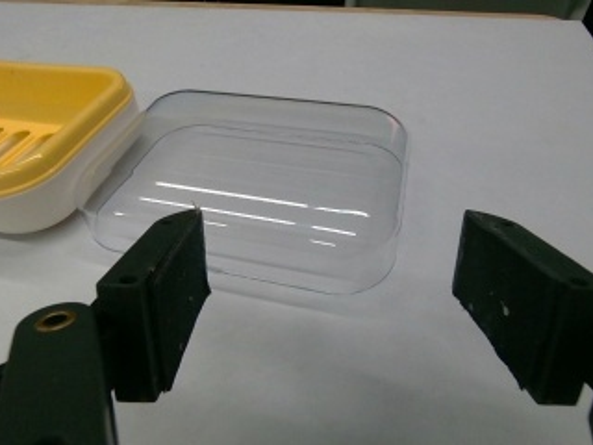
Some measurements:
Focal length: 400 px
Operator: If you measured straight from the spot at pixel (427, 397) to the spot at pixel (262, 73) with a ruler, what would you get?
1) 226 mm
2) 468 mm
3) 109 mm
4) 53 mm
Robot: 1)
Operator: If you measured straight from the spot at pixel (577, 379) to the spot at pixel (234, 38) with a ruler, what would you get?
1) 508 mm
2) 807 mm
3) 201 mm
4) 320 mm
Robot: 4)
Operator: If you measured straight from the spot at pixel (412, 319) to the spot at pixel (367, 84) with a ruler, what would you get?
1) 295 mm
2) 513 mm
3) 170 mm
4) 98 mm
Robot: 3)
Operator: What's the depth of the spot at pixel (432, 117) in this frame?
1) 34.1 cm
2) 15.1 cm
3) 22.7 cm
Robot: 3)
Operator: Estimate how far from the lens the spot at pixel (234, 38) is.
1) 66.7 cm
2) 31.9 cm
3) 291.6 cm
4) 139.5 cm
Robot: 2)
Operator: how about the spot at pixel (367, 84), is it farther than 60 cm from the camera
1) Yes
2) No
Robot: 2)
